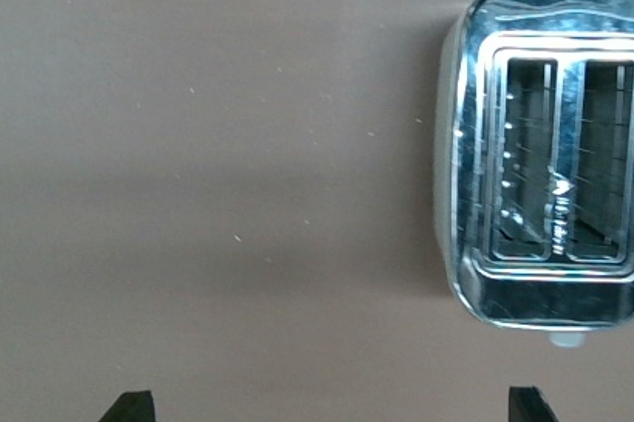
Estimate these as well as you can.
<question>How far ahead of the fingertips is the toaster, measured along the gripper's pointing direction, in inches? Format: JSON</question>
<answer>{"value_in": 9.8}</answer>
<question>sideways move needed to align with the toaster, in inches? Format: JSON Count right as positive.</question>
<answer>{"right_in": 5.7}</answer>
